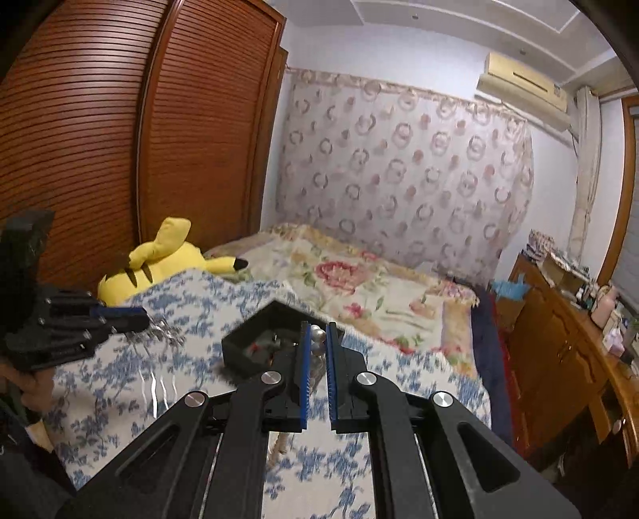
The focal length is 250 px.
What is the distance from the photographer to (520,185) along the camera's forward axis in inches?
55.99

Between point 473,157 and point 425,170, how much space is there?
44.0cm

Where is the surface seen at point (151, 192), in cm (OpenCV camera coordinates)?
(-65.7, -30.5, 77.8)

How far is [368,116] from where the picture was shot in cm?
177.5

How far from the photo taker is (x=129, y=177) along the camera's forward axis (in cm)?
68.3

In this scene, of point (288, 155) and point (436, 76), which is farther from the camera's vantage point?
point (288, 155)

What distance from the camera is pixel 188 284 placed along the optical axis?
18.78 inches

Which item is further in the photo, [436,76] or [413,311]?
[436,76]

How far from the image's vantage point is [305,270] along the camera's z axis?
1.195m

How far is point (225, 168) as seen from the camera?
3.710 ft

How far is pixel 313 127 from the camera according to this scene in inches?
77.92

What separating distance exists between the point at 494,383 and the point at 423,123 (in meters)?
1.895

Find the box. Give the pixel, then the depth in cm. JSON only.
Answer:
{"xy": [256, 339], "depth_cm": 37.6}

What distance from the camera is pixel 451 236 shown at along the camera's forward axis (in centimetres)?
186.5

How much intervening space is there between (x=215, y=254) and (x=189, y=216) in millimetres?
223

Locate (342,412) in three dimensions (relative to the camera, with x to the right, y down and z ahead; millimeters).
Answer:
(8, 45, 68)

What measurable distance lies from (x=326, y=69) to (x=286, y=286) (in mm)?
2061

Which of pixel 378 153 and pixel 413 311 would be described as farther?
pixel 378 153
